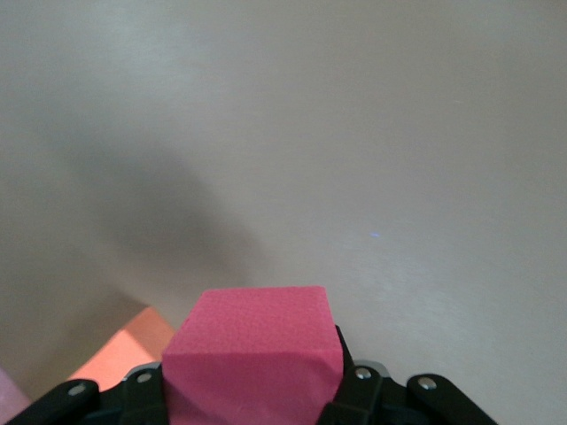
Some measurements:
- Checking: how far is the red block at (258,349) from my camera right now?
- 11.2 cm
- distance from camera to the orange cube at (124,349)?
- 30.7 cm
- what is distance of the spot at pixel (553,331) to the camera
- 32.2 cm
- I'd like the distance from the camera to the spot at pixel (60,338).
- 30.6 cm
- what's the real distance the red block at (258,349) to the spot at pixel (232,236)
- 20.5 cm
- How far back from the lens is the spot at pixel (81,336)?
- 30.7 cm
